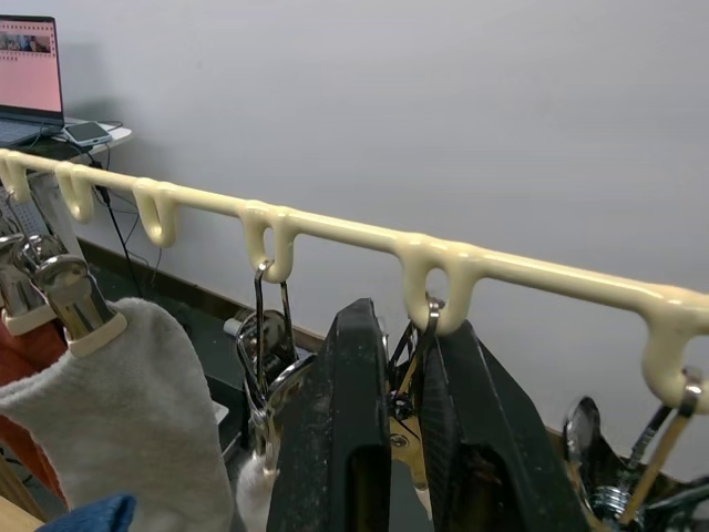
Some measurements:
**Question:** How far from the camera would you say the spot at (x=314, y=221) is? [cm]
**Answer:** That's 9.3 centimeters.

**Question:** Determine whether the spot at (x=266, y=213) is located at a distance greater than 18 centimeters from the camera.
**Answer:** No.

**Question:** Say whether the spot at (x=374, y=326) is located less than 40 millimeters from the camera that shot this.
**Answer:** No.

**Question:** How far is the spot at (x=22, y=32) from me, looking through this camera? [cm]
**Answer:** Its depth is about 101.9 centimeters.

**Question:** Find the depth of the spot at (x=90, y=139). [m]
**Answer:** It's about 0.966 meters away.

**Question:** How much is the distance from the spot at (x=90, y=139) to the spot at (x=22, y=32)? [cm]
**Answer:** Roughly 33.4 centimeters.

